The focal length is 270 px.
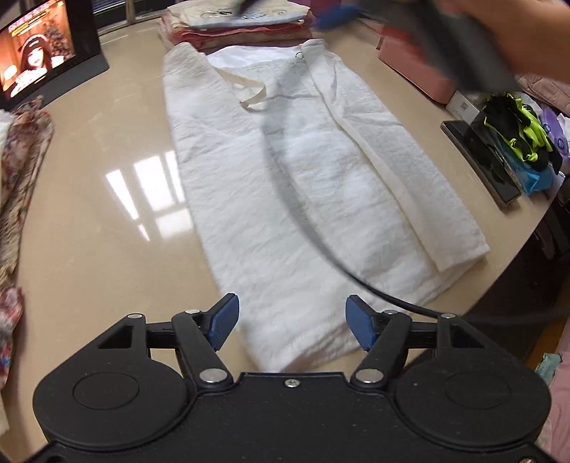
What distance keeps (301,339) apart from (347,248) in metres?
0.08

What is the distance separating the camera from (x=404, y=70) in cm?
39.0

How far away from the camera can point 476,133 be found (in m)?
0.34

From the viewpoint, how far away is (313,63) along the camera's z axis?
0.33 m

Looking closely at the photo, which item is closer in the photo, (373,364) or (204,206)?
(373,364)

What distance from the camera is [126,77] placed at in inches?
10.76

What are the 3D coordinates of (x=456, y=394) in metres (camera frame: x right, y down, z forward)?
(0.039, 0.038, 0.045)

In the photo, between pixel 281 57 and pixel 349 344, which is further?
pixel 281 57

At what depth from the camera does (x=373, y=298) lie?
0.20 meters

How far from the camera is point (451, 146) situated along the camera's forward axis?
1.061 feet

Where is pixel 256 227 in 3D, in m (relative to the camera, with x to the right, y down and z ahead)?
(-0.026, -0.005, 0.194)

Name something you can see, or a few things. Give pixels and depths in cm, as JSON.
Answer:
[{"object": "long white crinkled cotton garment", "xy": [237, 196], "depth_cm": 20.4}, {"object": "glossy beige tabletop", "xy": [99, 221], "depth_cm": 17.4}]

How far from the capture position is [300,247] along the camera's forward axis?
0.629 feet

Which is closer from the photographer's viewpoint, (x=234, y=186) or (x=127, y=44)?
(x=234, y=186)

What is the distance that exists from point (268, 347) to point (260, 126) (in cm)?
19.9

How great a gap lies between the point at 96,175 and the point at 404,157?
0.31m

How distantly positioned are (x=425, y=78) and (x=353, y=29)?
259 millimetres

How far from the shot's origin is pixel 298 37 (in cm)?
40.0
